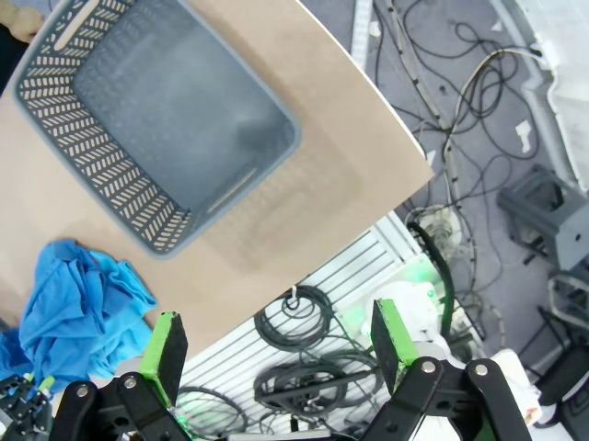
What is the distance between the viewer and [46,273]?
0.448m

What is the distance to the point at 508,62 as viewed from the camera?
1.132 meters

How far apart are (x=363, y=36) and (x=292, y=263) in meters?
1.002

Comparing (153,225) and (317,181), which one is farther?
(317,181)

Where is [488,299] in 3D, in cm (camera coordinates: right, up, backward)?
(107.0, -38.6, -161.4)

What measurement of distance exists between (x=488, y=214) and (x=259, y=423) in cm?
133.3

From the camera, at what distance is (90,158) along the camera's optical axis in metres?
0.352

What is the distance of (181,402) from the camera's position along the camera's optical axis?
843mm

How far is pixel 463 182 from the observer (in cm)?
135.3

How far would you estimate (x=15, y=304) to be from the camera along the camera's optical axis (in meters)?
0.547

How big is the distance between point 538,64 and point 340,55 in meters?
1.320

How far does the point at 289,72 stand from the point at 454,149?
114.0cm

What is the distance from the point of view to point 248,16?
364 millimetres

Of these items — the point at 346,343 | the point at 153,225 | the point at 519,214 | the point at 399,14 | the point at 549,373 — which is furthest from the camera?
the point at 549,373

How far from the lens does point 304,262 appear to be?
0.505 m

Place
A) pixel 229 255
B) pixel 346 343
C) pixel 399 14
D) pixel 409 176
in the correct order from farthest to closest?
pixel 399 14, pixel 346 343, pixel 229 255, pixel 409 176

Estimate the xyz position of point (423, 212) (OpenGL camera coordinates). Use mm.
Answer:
(561, 73, -1383)

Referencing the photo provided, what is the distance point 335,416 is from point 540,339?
6.138 ft

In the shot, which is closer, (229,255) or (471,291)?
(229,255)

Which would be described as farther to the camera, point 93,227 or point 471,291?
point 471,291

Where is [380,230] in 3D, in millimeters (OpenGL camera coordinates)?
(168, -1, -643)

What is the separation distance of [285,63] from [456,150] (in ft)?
3.782

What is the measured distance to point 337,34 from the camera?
110.5cm
